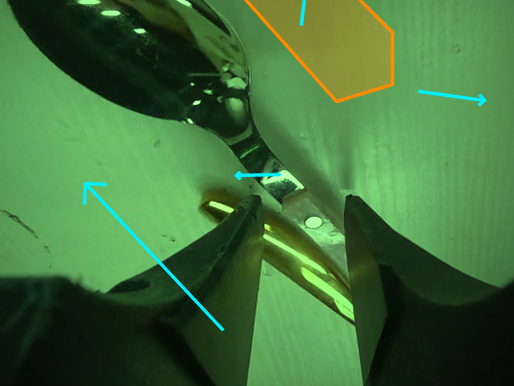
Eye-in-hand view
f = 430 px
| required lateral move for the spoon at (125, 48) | left |
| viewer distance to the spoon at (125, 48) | 10.5 cm |
